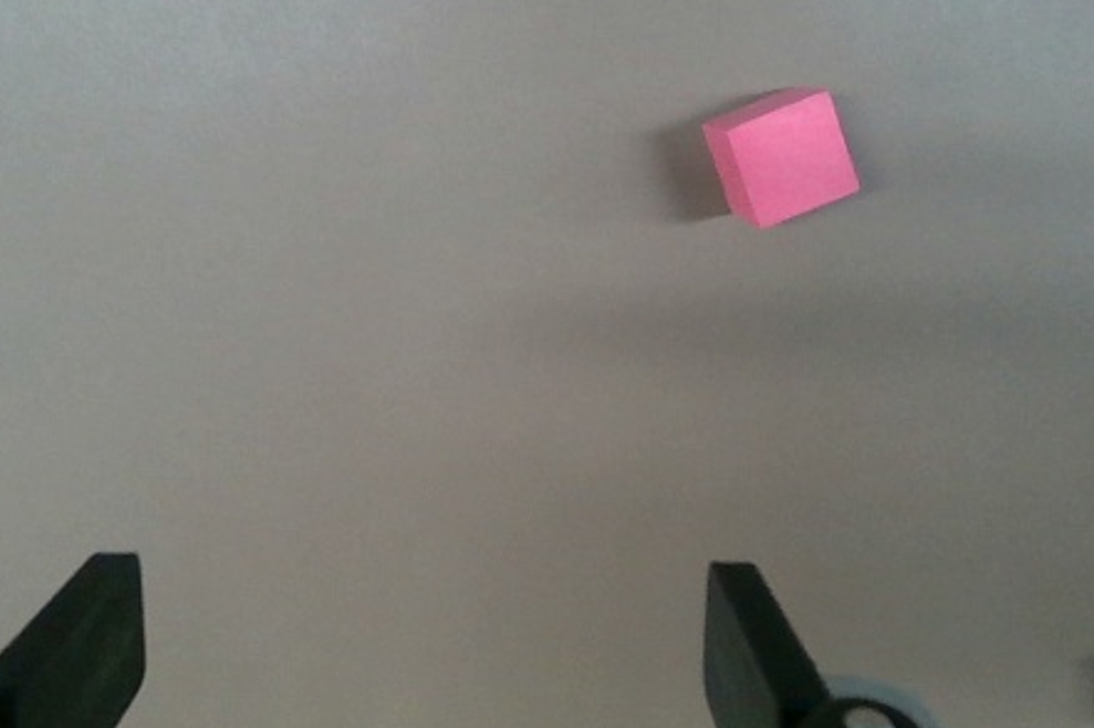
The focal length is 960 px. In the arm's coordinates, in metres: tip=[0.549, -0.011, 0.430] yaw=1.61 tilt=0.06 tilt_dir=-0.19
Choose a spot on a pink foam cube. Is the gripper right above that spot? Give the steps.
Pink foam cube: at (783, 157)
Spot straight below the gripper: (479, 249)
Gap right in the image ≈ 0.169 m
Gap up in the image ≈ 0.057 m
Image right, in the arm's axes = (cos(yaw), sin(yaw)) = (cos(1.61), sin(1.61)) = (-0.039, 0.999)
Image up, in the arm's axes = (-sin(yaw), cos(yaw)) = (-0.999, -0.039)
Move = gap right * image right + gap up * image up = 0.169 * (-0.039, 0.999) + 0.057 * (-0.999, -0.039) = (-0.064, 0.167) m
Goal = tip + move = (0.549, -0.011) + (-0.064, 0.167) = (0.485, 0.156) m
Distance to move = sqrt((-0.064)^2 + 0.167^2) = 0.179 m
Lined up (within 0.02 m)? 0.179 >= 0.02, so no
